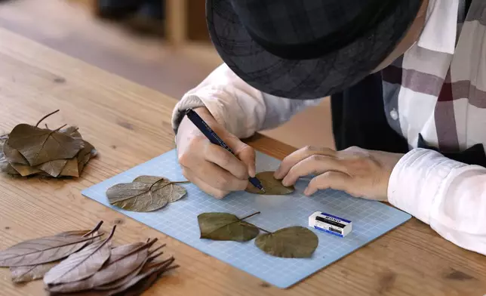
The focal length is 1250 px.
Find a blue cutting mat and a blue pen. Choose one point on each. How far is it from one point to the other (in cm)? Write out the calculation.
Blue cutting mat: at (268, 220), depth: about 153.3 cm
Blue pen: at (215, 139), depth: about 164.1 cm
Difference across the image: about 12.1 cm
Depth difference = 164.1 - 153.3 = 10.8 cm
Distance = sqrt(difference across the image^2 + depth difference^2) = sqrt(12.1^2 + 10.8^2) = 16.2 cm
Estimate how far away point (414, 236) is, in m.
1.520
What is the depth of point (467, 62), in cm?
169.9
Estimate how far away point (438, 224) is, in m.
1.520
